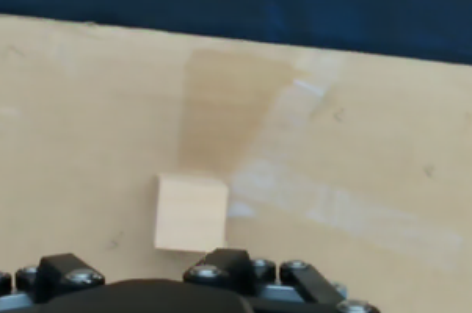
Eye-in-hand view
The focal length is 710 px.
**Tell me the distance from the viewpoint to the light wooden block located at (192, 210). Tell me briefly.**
Its depth is about 12.2 inches.

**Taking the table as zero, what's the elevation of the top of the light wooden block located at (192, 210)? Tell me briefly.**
Its top is 1.4 inches up.

